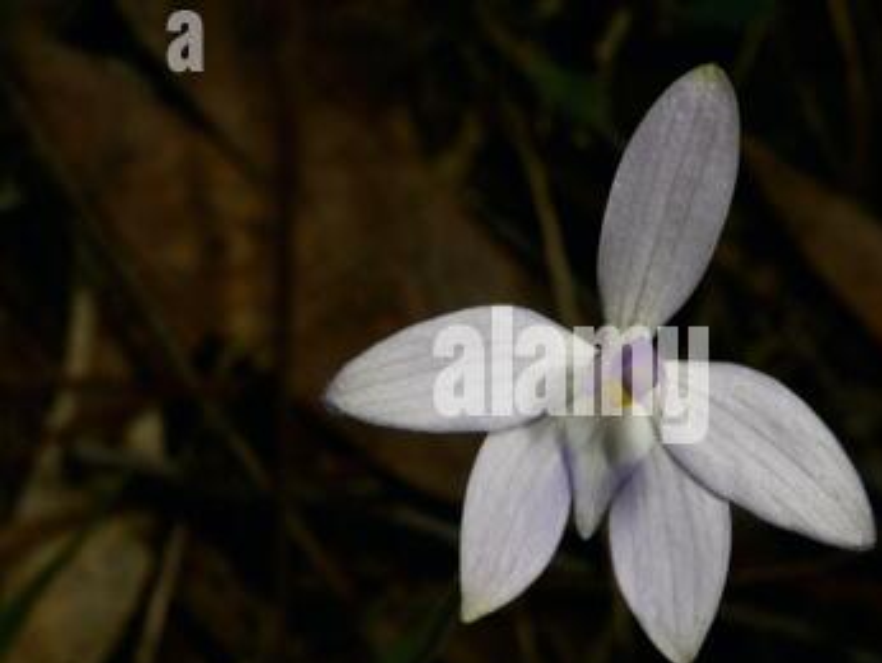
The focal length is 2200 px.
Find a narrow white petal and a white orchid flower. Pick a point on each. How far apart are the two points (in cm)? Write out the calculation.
Narrow white petal: pixel (452, 360), depth ≈ 11.3 cm
White orchid flower: pixel (628, 439), depth ≈ 11.7 cm
Gap across the image ≈ 1.0 cm
Depth gap = 11.7 - 11.3 = 0.4 cm
Total distance = sqrt(gap across the image^2 + depth gap^2) = sqrt(1.0^2 + 0.4^2) = 1.1 cm
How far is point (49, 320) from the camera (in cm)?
15.6
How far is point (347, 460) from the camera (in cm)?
15.4
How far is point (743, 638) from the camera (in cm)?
15.4
